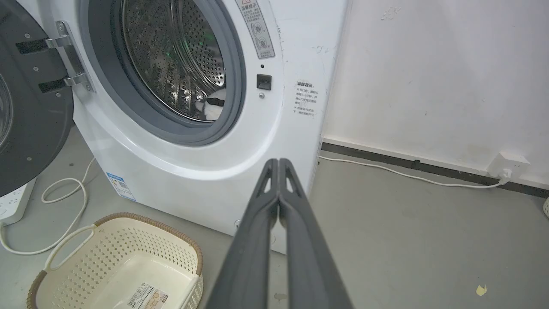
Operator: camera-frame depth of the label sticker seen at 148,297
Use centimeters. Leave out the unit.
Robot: 49.4
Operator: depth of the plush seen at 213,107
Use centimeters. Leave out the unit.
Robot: 55.7
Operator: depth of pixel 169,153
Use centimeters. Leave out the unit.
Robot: 49.4
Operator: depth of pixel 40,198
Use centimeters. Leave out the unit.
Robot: 72.0
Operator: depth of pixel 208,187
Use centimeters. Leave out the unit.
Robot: 48.7
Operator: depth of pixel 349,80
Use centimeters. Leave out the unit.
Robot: 74.7
